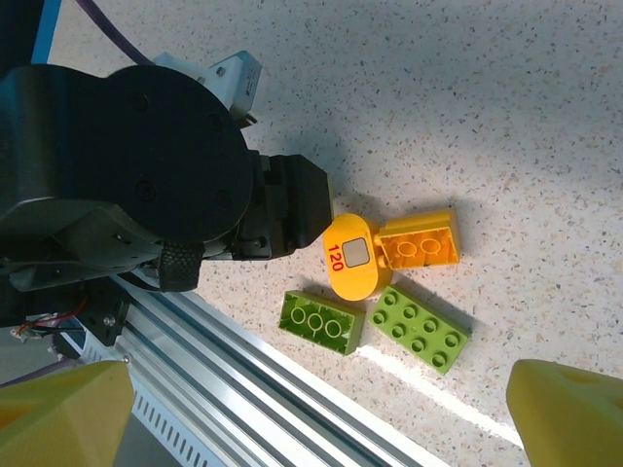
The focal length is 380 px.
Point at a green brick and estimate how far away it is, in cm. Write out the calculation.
Location: (431, 336)
Edges: (378, 301), (457, 354)
Span in pixels = √((457 - 378)² + (354 - 301)²) = 95 px
Physical span ≈ 6.2 cm
Distance from the camera = focal length · physical span / span in pixels = 380 · 6.2 / 95 = 24.8 cm
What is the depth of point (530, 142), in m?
0.25
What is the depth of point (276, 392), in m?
0.34
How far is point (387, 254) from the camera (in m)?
0.27
